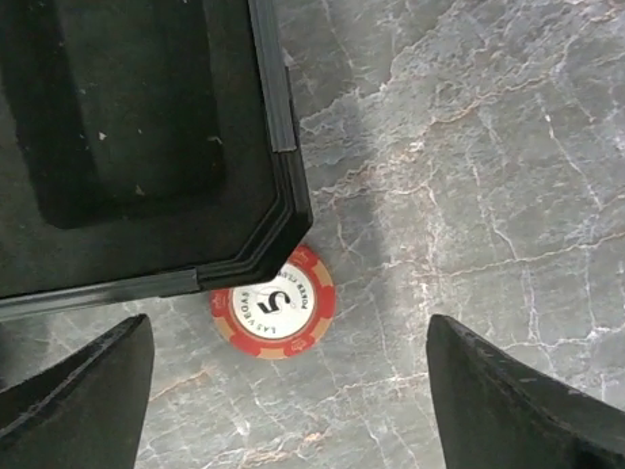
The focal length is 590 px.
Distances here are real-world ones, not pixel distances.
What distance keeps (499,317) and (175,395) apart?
0.364 feet

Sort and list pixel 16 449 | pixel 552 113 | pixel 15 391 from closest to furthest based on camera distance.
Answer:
pixel 16 449 → pixel 15 391 → pixel 552 113

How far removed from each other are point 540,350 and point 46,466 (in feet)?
0.537

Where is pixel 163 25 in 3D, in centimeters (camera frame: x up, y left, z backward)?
(4.9, 3.5, -13.8)

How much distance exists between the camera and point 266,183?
0.125m

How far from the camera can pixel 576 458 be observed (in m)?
0.069

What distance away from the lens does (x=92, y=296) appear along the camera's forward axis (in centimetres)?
12.6

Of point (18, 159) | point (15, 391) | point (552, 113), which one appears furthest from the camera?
point (552, 113)

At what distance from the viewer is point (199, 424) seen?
19.7cm

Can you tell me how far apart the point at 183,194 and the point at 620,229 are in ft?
0.452

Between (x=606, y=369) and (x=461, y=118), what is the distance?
10.0cm

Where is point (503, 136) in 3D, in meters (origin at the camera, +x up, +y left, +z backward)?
(0.030, -0.058, -0.181)

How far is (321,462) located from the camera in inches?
7.97

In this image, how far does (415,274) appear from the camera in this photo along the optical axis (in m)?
0.189

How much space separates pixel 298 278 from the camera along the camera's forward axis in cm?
18.5

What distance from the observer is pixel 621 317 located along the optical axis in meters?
0.196

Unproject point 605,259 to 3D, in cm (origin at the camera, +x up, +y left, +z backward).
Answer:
(-0.8, -9.4, -19.1)

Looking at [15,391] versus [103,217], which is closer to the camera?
[15,391]

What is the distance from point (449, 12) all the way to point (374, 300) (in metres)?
0.089

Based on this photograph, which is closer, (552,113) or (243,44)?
(243,44)

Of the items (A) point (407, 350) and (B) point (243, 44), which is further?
(A) point (407, 350)

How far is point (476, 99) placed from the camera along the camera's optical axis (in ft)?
0.585

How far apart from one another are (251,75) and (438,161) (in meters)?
0.080
